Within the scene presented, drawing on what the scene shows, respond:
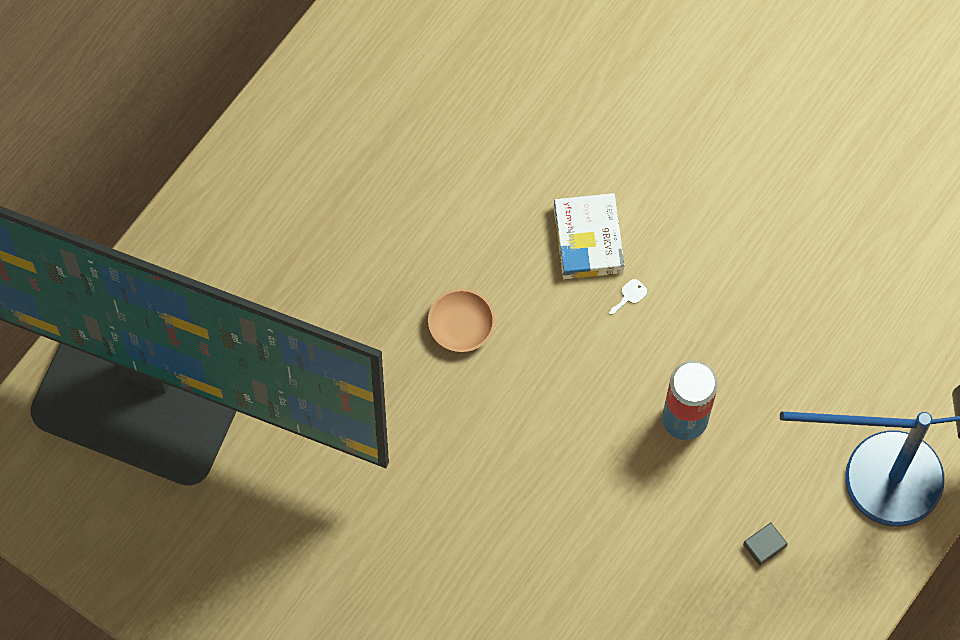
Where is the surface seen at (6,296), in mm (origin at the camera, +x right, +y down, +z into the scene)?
(-517, -26, 3192)

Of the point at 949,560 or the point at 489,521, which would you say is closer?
the point at 489,521

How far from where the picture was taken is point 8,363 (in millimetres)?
4055

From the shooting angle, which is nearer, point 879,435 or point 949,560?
point 879,435

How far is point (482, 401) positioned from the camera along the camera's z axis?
132.12 inches

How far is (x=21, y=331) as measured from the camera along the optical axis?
13.357ft

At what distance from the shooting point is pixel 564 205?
3.41 metres

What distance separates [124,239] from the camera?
11.215ft

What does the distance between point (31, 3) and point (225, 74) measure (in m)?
0.31

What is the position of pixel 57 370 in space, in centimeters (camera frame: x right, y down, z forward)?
(-48.5, 5.8, 335.3)

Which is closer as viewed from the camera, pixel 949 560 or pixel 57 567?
pixel 57 567

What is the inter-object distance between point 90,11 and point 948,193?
55.14 inches

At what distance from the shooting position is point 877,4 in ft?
11.59

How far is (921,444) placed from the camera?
3.33m

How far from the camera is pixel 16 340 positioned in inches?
160.11

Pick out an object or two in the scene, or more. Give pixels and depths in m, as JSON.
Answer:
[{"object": "can", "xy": [689, 400], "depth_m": 3.218}, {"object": "bowl", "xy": [461, 320], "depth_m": 3.385}]

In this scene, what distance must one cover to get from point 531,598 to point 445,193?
500mm

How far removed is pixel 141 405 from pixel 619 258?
0.58 m
